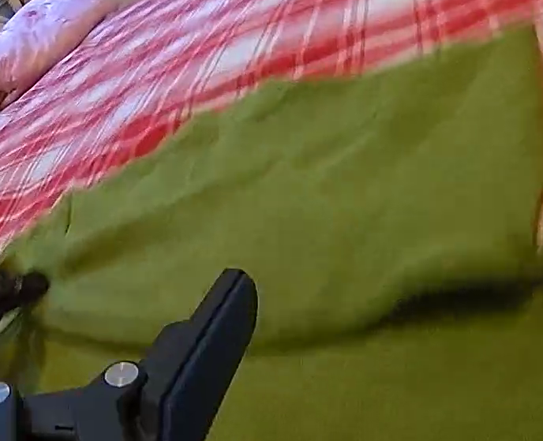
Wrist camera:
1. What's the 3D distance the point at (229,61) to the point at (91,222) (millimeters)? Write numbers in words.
two hundred fourteen millimetres
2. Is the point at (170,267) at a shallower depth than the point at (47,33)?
yes
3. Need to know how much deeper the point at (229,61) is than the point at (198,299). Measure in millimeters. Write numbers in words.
two hundred thirty-three millimetres
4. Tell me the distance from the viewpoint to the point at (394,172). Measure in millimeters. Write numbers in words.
two hundred twenty-three millimetres
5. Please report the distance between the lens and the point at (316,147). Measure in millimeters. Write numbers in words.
two hundred eighty-one millimetres
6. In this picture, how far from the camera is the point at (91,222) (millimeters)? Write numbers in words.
three hundred sixty-nine millimetres
